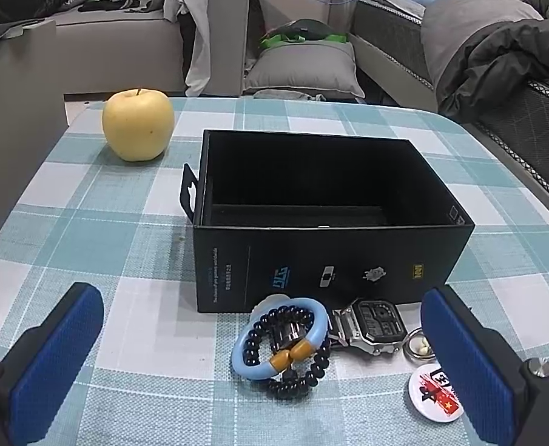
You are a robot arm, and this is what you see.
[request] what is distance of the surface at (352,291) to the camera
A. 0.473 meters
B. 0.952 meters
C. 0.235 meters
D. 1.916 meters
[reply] C.
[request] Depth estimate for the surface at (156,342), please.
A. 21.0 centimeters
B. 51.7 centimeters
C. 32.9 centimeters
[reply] A.
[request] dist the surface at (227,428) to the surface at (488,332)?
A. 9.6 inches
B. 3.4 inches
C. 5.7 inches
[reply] C.
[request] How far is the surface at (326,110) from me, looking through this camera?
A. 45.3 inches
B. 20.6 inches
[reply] B.
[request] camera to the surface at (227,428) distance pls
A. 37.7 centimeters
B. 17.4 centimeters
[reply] B.
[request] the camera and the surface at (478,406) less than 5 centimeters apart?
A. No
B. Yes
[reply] A.
